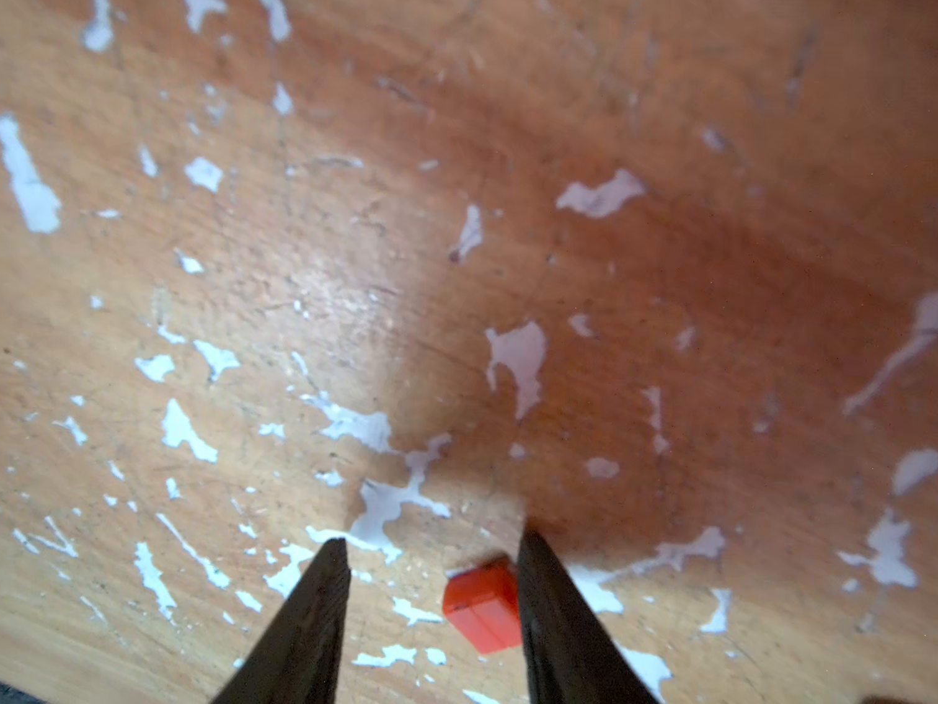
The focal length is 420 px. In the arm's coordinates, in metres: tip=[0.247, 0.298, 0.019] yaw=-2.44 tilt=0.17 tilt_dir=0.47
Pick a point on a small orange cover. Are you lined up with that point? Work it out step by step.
Small orange cover: at (482, 603)
Where the gripper would land: (440, 542)
Error right in the image ≈ 0.011 m
Error up in the image ≈ -0.010 m
Image right, in the arm's axes = (cos(yaw), sin(yaw)) = (cos(-2.44), sin(-2.44)) = (-0.764, -0.645)
Image up, in the arm's axes = (-sin(yaw), cos(yaw)) = (0.645, -0.764)
Move = error right · image right + error up · image up = 0.011 · (-0.764, -0.645) + (-0.010) · (0.645, -0.764) = (-0.015, 0.001) m
Target = tip + move = (0.247, 0.298) + (-0.015, 0.001) = (0.232, 0.299) m
Distance to move = √((-0.015)² + 0.001²) = 0.015 m
Lined up (within 0.02 m)? 0.015 < 0.02, so yes
